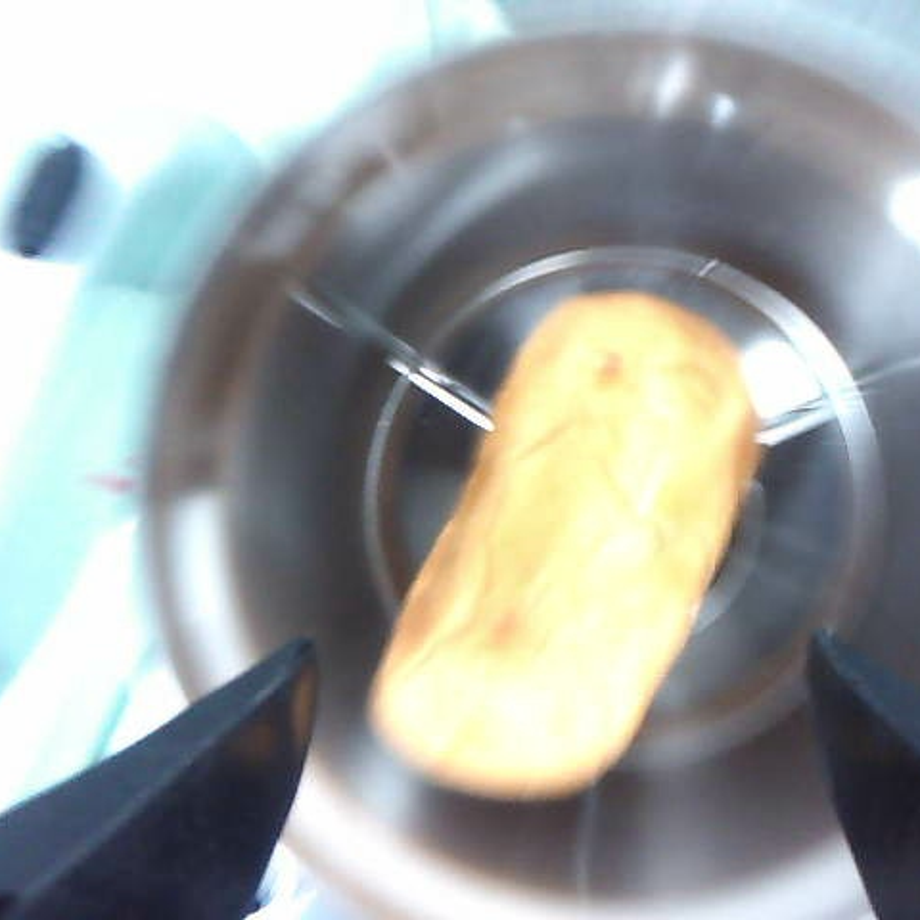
What's the straight-line gap from fingertip to the potato at column 543, row 623?

About 0.02 m.

